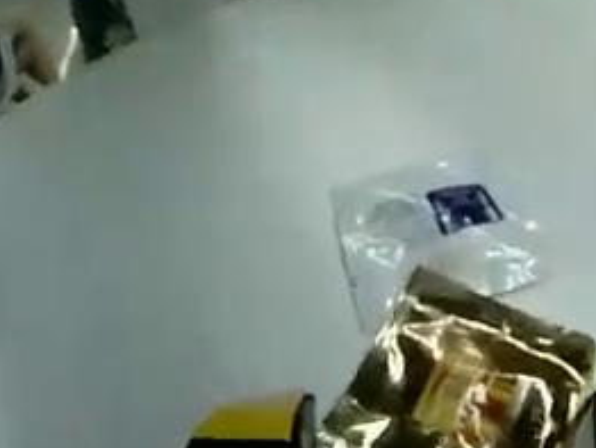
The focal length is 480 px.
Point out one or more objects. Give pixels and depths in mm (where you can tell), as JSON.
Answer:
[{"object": "clear sachet", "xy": [428, 235]}, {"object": "gold sachet", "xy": [462, 408], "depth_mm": 118}]

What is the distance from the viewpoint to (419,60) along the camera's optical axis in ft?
0.749

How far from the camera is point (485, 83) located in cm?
20.4

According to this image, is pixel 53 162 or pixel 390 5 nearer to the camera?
pixel 53 162

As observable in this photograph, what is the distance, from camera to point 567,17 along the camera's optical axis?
0.756 ft

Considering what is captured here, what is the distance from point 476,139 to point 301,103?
86 mm

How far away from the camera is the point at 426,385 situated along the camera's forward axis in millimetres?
126

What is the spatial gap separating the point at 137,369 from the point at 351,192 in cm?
10.2

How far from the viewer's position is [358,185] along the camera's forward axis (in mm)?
182

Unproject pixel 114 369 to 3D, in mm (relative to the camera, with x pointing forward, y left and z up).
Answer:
(158, 68, -50)

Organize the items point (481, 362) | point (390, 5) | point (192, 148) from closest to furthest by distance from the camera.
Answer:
1. point (481, 362)
2. point (192, 148)
3. point (390, 5)

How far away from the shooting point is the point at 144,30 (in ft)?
5.550

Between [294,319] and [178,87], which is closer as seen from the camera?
[294,319]

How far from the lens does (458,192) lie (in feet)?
0.547

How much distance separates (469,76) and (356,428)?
16.7 centimetres

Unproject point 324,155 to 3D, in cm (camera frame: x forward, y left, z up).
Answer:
(19.8, -1.0, 2.8)

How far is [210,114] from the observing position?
24.0 centimetres

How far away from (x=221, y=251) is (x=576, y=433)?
13.2 cm
